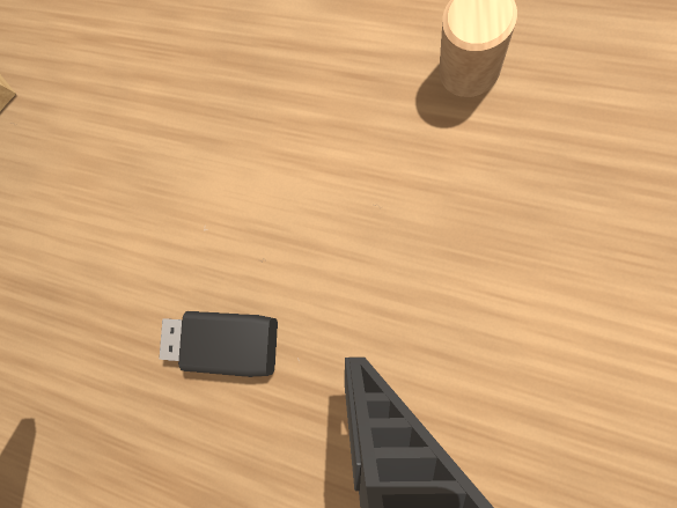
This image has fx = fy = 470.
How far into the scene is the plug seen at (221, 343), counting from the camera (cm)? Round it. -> 15 centimetres
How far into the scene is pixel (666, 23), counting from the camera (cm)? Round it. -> 15 centimetres
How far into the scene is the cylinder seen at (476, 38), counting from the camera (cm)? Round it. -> 13 centimetres
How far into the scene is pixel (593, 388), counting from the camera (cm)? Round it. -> 14 centimetres
